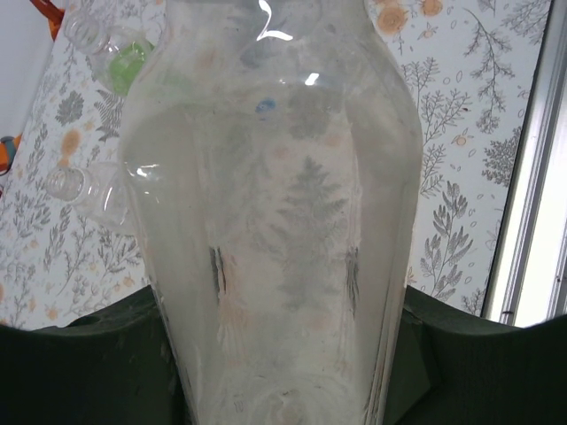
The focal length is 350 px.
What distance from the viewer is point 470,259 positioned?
0.29 metres

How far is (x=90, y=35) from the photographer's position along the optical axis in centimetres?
31.4

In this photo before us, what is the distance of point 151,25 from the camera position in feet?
1.66

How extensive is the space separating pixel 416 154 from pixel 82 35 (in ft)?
1.07

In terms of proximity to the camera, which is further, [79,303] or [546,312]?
[79,303]

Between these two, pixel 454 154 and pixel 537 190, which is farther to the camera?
pixel 454 154

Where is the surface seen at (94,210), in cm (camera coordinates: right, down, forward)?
(-16.0, -0.3, 29.7)

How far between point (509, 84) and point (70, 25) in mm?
662

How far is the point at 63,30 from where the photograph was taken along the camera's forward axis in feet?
1.94

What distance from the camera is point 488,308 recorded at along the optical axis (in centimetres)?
28.2

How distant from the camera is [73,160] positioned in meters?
0.52

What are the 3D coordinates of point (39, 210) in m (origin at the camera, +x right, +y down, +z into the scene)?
(-0.370, -0.005, 0.527)

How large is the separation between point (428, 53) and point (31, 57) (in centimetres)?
65.8

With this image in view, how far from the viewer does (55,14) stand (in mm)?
624

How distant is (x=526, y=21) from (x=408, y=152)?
0.15 m

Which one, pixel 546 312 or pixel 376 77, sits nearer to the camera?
pixel 546 312

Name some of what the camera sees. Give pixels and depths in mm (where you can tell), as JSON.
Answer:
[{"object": "colourless bottle", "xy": [275, 212]}, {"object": "green-tinted bottle", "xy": [129, 61], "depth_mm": 337}]

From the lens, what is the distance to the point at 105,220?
0.31 metres
